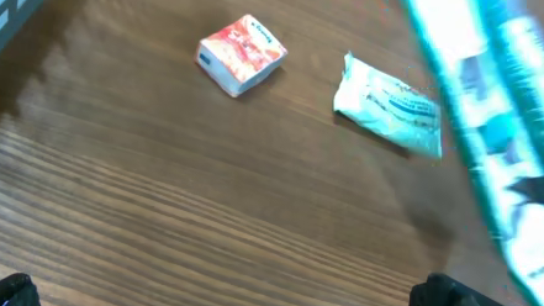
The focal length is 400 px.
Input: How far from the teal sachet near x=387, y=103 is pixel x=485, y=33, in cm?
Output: 11.6 centimetres
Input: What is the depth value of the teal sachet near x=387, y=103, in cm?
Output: 40.9 centimetres
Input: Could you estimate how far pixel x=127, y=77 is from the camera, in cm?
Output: 32.1 centimetres
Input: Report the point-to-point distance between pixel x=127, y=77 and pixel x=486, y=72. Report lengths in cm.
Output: 27.5 centimetres
